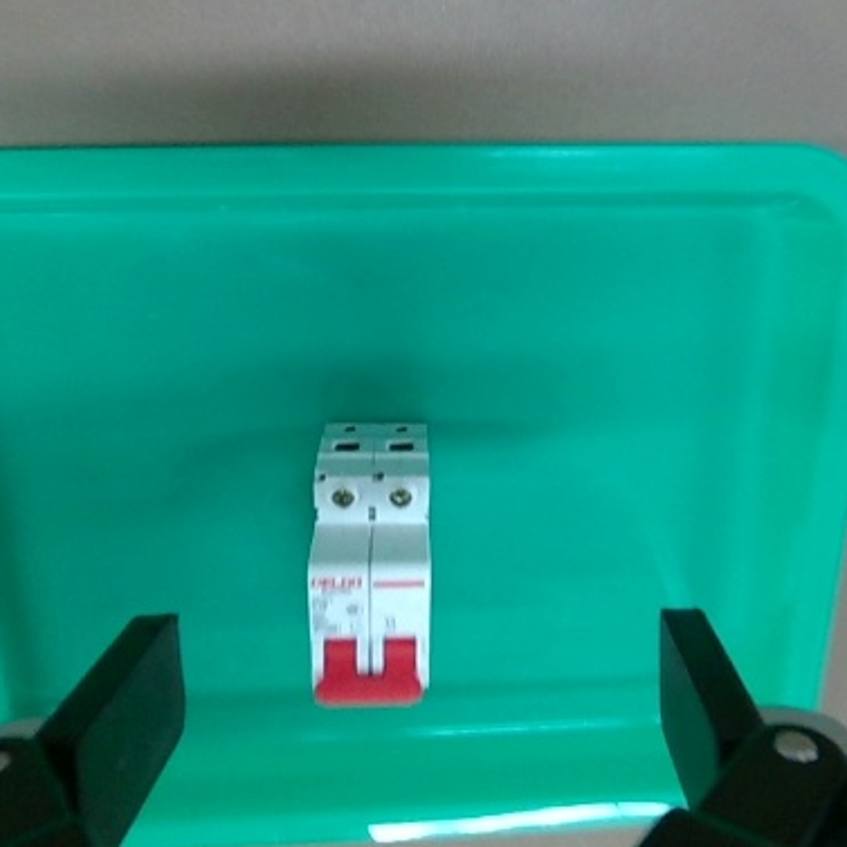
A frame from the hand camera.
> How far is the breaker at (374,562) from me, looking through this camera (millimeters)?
Roughly 252 mm
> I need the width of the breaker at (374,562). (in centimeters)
Roughly 3 cm
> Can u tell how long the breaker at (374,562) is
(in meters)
Roughly 0.09 m
